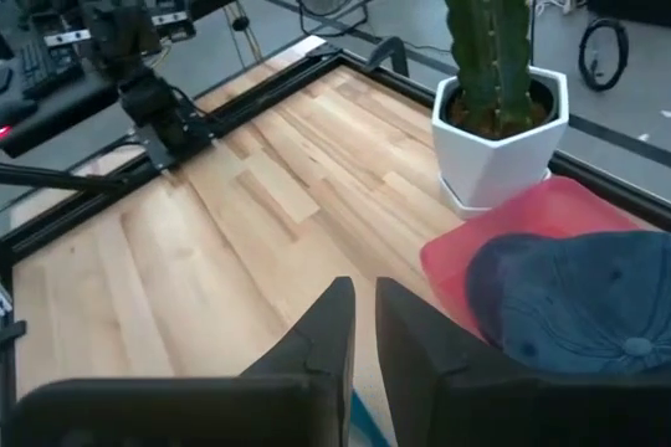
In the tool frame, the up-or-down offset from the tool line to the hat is 11 centimeters down.
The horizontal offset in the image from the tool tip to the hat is 20 centimeters to the right.
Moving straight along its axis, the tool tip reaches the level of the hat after 18 centimeters.
